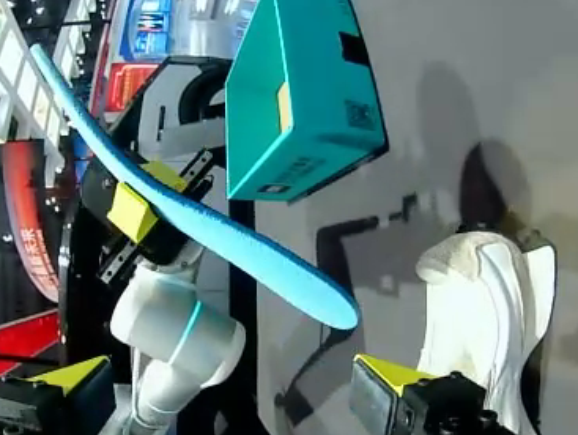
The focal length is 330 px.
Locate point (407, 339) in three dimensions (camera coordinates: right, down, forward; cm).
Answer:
(15.3, 14.8, 38.3)

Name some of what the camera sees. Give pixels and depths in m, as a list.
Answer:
- insole (210, 230): 0.156 m
- shoe (495, 298): 0.187 m

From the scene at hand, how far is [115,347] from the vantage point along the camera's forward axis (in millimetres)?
2311

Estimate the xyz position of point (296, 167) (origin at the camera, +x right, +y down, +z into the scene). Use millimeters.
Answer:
(13, -79, 528)

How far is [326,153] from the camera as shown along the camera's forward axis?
1.543 feet

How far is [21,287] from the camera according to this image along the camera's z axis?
5.07 m

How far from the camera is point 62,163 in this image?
528.0 cm

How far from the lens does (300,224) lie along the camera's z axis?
712 millimetres

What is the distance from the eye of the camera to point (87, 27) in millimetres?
5666

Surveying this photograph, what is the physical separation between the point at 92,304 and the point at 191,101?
75.76 inches

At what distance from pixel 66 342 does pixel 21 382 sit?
2760 mm

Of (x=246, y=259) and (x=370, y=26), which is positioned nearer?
(x=246, y=259)

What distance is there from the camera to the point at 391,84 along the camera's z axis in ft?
1.38

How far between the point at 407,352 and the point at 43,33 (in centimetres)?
812.3

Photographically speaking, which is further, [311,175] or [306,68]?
[311,175]

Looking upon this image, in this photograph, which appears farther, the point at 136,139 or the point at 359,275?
the point at 136,139

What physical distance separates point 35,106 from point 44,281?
369.5 centimetres

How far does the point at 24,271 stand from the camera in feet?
16.79
